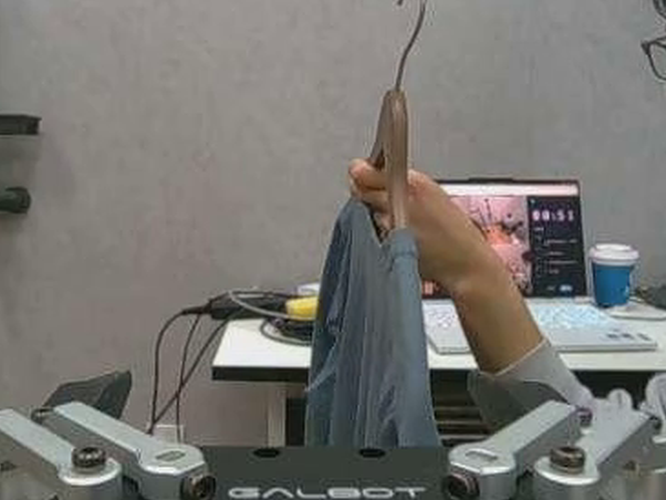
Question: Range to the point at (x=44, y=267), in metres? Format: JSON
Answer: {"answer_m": 1.536}

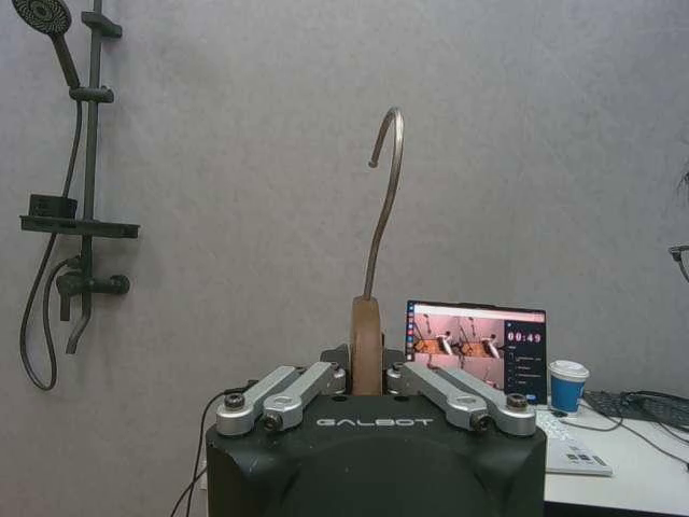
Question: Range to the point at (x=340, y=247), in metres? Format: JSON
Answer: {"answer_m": 1.185}

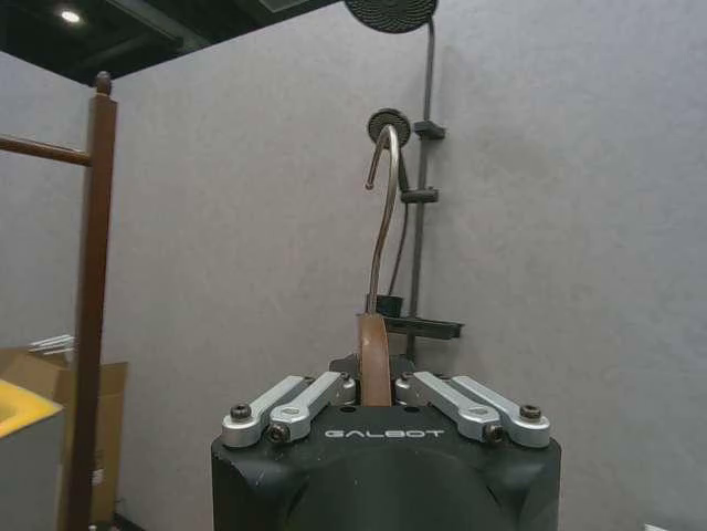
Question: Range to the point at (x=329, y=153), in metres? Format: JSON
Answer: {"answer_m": 1.442}

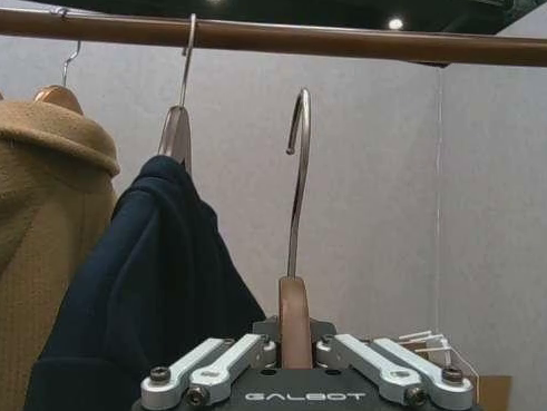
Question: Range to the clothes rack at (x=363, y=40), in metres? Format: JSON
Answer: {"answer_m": 0.404}

